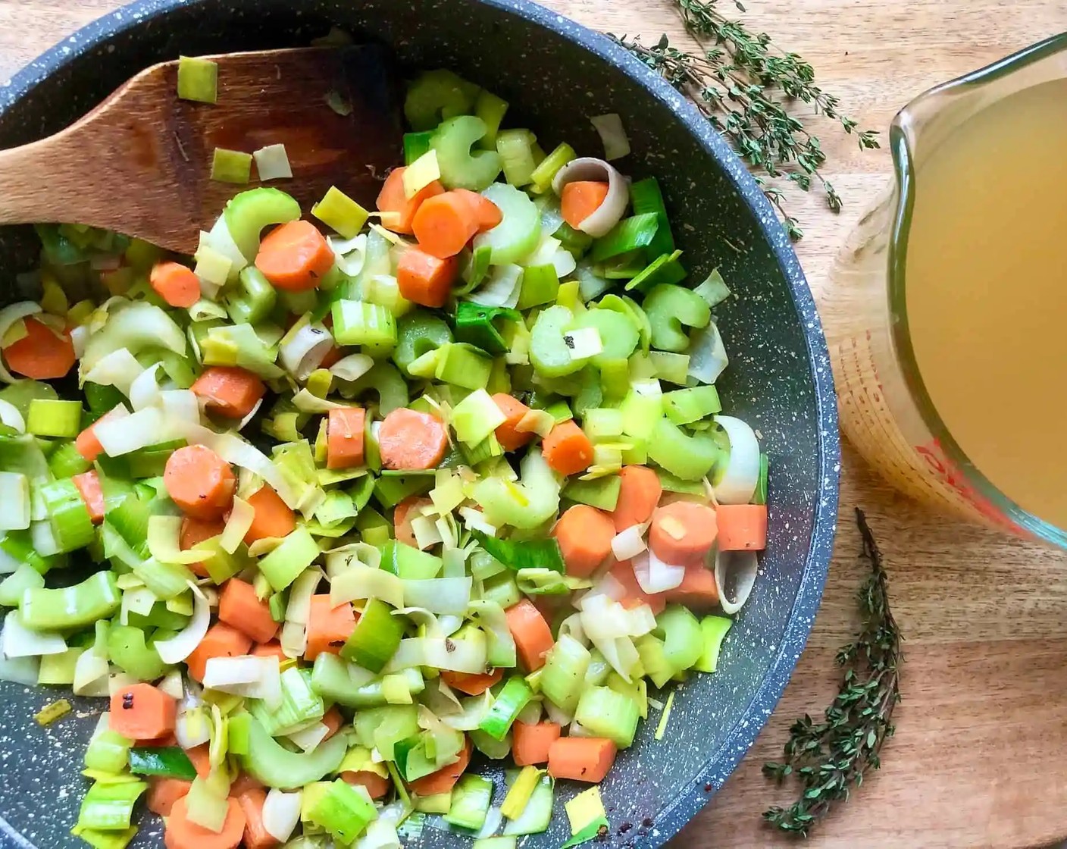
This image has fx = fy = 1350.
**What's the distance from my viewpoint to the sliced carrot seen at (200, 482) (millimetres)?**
430

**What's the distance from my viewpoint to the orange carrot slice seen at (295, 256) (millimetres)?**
429

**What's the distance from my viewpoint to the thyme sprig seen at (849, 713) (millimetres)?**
461

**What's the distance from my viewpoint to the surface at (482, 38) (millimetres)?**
433

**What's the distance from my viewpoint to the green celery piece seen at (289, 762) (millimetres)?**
439

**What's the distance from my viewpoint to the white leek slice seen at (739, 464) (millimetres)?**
445

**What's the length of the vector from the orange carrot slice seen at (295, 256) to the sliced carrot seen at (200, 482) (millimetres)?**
78

